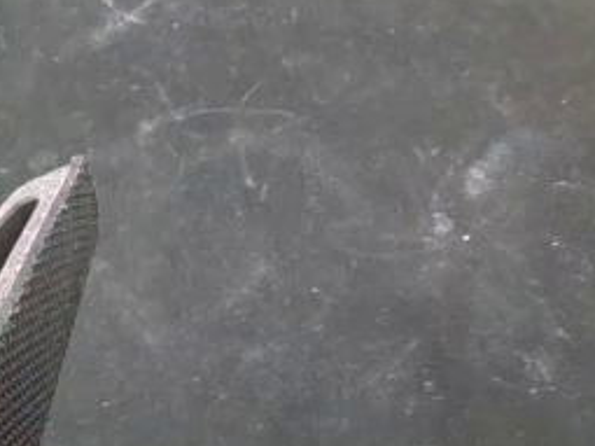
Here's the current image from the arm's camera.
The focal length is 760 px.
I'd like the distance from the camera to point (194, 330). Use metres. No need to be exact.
around 0.20 m
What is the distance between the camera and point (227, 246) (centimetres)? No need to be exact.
around 20 cm
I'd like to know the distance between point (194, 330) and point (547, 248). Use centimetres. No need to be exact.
around 9 cm
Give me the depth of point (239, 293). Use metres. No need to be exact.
around 0.20 m
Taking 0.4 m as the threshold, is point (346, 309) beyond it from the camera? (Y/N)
N
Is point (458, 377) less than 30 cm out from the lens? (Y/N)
Y
